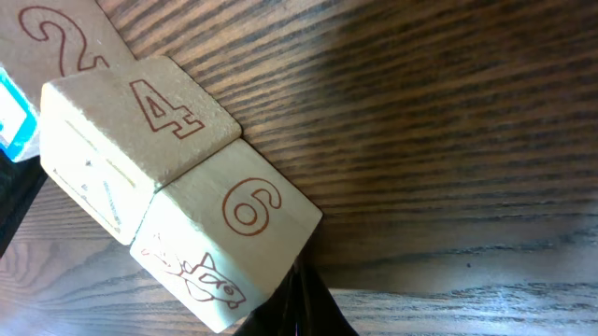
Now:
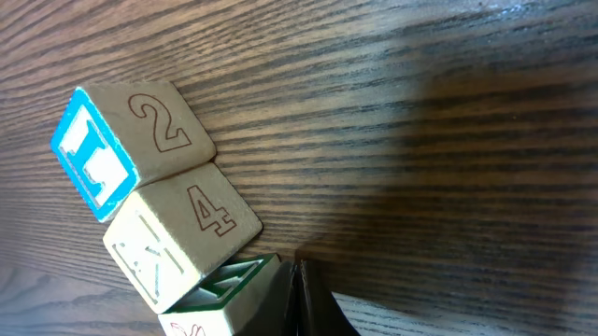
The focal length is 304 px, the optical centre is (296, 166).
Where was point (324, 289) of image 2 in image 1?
on the gripper
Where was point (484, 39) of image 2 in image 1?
out of view
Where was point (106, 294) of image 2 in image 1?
[108, 248]
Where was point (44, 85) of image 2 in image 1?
out of view
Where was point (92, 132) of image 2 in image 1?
out of view
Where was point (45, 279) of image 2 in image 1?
[53, 248]
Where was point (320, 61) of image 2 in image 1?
out of view
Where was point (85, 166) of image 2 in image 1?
out of view
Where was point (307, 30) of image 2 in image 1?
out of view
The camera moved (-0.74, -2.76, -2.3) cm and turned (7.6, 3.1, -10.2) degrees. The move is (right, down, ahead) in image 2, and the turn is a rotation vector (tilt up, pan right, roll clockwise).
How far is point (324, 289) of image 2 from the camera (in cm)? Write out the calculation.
Same point in image 1: it moves with the camera, so can't triangulate
Depth ≈ 7.3 cm
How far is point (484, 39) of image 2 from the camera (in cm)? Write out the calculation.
Same point in image 1: out of view, so can't triangulate
Depth ≈ 6.3 cm
